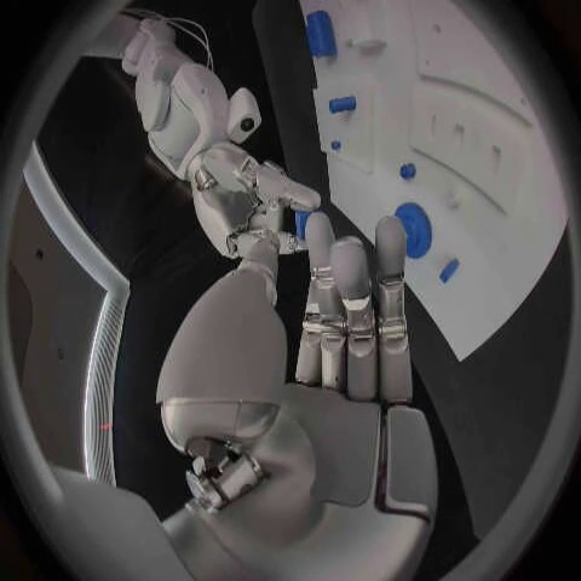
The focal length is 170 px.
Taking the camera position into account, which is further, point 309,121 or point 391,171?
point 309,121

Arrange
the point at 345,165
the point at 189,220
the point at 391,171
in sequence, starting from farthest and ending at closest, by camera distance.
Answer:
the point at 189,220, the point at 345,165, the point at 391,171

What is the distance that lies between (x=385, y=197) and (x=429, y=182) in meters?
0.088

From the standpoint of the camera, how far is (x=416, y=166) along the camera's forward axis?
5.69 inches

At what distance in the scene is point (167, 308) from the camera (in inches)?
35.90

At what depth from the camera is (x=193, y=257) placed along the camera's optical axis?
1.057m

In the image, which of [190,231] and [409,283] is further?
[190,231]

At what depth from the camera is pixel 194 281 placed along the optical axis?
94.5 centimetres

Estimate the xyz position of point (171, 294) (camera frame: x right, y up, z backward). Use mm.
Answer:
(-840, -22, -954)

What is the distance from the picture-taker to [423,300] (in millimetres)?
218

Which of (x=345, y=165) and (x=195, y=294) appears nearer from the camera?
(x=345, y=165)

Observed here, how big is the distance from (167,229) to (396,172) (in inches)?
62.56

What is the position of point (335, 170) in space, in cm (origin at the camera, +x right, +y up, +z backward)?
(9.2, 21.3, -32.5)

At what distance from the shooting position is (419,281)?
0.703 feet

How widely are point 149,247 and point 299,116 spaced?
5.042 ft

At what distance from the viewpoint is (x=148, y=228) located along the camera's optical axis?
1085 mm

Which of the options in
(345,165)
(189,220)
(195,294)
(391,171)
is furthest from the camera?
(189,220)

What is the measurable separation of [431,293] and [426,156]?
0.494 ft

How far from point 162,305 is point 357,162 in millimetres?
1255

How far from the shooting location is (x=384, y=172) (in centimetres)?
20.2

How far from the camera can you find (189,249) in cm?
111.1

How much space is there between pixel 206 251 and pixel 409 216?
3.800 ft

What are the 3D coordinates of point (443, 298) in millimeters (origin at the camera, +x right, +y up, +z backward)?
(205, -8, -175)
